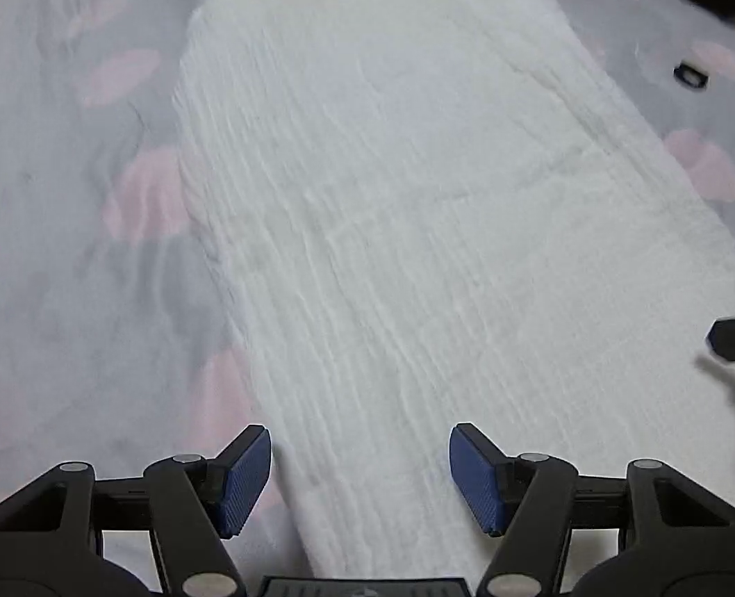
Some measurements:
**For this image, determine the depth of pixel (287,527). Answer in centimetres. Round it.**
20 centimeters

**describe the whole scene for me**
A long piece of crinkled white fabric lies across a grey sheet patterned with pink spots. Black gripper fingers with blue pads come in from the bottom edge. A small dark ring-like item sits at the upper right, and part of another dark object shows at the right edge.

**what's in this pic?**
A gripper's two open fingers are above a wrinkled white cloth laid over a grey fabric with pink spots.

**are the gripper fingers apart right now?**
Yes, they're open.

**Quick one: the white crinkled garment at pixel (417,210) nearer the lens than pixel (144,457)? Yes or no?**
No

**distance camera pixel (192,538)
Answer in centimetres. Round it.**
7 centimeters

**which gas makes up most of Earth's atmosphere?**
Nitrogen

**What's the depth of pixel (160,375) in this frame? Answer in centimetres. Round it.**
24 centimeters

